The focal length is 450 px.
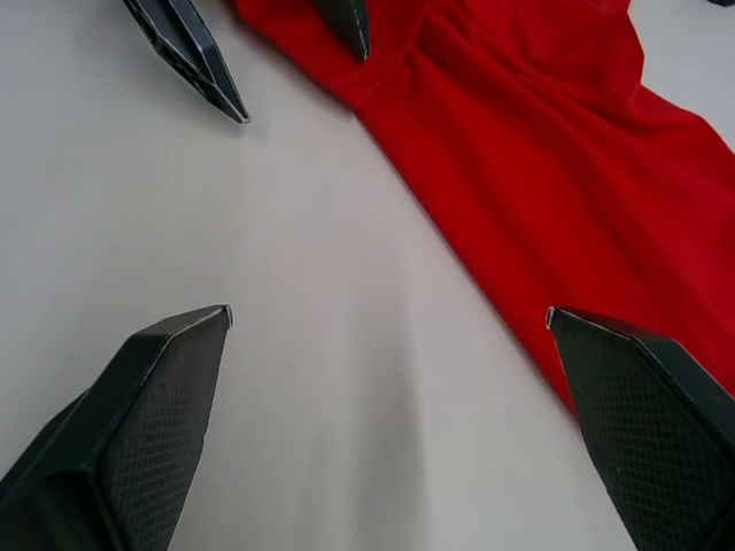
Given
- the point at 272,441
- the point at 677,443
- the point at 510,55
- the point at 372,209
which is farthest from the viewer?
the point at 510,55

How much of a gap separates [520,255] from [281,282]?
104 mm

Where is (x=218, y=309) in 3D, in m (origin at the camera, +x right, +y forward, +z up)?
(-0.033, 0.100, -0.008)

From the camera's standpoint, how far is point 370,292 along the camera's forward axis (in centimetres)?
16.3

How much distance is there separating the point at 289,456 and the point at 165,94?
0.149 m

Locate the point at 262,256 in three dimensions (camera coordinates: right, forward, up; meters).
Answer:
(-0.037, 0.158, 0.006)

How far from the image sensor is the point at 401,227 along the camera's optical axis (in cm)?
18.1

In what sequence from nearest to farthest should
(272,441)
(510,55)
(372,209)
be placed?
(272,441), (372,209), (510,55)

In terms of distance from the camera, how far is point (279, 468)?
0.406 ft

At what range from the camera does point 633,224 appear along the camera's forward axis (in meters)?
0.208

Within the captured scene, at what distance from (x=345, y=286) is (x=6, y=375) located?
101mm

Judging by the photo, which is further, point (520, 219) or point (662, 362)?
point (520, 219)

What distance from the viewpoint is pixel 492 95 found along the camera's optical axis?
232mm

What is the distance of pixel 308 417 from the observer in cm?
13.4

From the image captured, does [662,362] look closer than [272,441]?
Yes

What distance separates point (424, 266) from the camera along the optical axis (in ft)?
0.572

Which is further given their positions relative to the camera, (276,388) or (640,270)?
(640,270)

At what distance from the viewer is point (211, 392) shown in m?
0.093

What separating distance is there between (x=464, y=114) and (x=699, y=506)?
0.197 m

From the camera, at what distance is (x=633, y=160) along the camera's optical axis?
0.783 feet

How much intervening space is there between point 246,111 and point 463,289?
117 millimetres

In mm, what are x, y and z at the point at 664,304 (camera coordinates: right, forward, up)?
(132, 198, -14)

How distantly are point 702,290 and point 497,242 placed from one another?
101 millimetres
